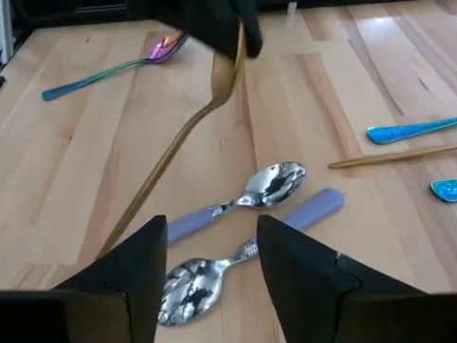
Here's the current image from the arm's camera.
**Does the gold spoon located at (393, 156) lie closer than 0.1 meters to the tips of the claw? Return a boolean.**
false

**What's the along-axis gap between the gripper tips and the silver spoon located at (194, 279) (m)?**
0.072 meters

**how about the iridescent spoon located at (167, 47), up or down from the gripper axis in the gripper cam?**
up

